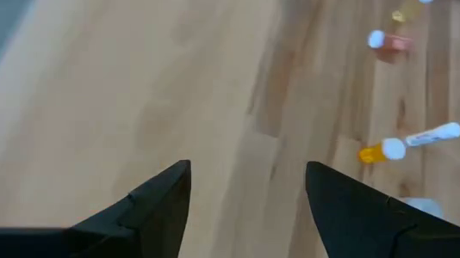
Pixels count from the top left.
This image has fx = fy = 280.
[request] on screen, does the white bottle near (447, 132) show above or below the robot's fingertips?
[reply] Above.
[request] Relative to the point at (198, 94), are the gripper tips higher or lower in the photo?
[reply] Lower.
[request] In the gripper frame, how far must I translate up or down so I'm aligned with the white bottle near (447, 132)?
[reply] 7.1 cm down.
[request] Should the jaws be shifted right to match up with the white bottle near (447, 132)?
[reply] Yes.
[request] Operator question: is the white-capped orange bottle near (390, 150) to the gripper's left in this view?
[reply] No.
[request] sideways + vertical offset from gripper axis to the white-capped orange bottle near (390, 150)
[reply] 18.8 cm right; 8.8 cm down.
